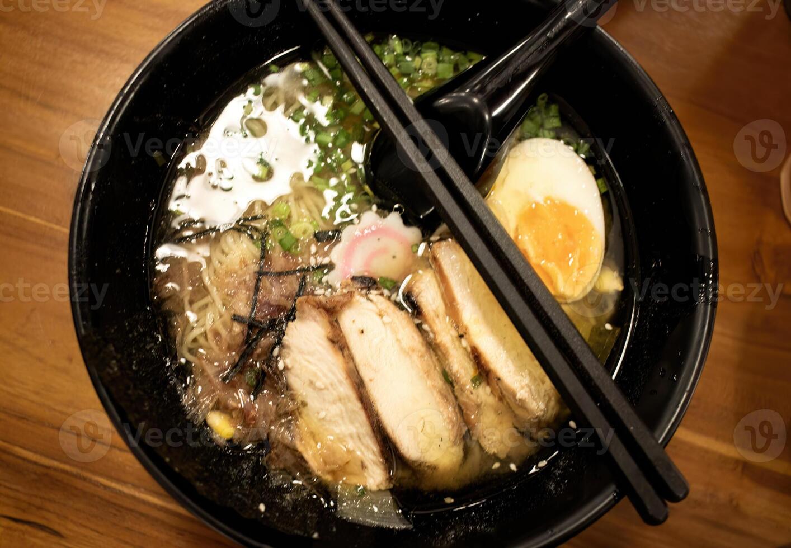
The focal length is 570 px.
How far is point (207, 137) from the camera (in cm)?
19.6
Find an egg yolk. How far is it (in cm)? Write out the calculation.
Pixel: (559, 246)
Edges: (534, 202), (584, 292)
Span in the image = √((584 − 534)² + (292 − 202)²) = 103 px
Physical span ≈ 3.4 cm
Distance from the camera = focal length × physical span ÷ span in the image = 570 × 3.4 ÷ 103 = 18.8 cm
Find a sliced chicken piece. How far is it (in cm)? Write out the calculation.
Pixel: (495, 338)
Edges: (435, 244), (547, 424)
Span in the image = √((547 − 435)² + (424 − 244)²) = 212 px
Physical span ≈ 6.9 cm
Distance from the camera = focal length × physical span ÷ span in the image = 570 × 6.9 ÷ 212 = 18.6 cm
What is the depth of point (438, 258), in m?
0.186
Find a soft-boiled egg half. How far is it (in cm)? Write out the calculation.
Pixel: (553, 213)
Edges: (526, 141), (581, 297)
Span in the image = √((581 − 526)² + (297 − 141)²) = 165 px
Physical span ≈ 5.6 cm
Distance from the camera = focal length × physical span ÷ span in the image = 570 × 5.6 ÷ 165 = 19.3 cm
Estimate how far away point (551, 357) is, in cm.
14.9
